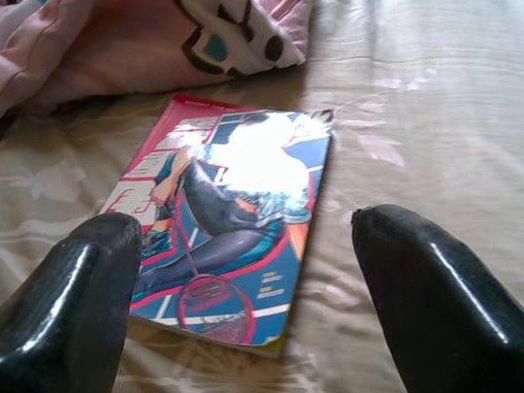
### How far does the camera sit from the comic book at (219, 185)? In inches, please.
That's 11.5in.

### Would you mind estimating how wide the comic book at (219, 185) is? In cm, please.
Approximately 14.7cm.

